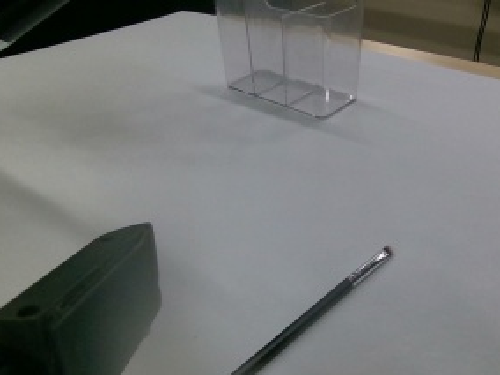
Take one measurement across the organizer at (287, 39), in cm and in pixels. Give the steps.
True size ≈ 13.2 cm
Opposite edges: (224, 58), (360, 58)
Size in the image = 360 − 224 = 136 px
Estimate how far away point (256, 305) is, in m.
0.19
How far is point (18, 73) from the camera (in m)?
0.44
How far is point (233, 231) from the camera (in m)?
0.23
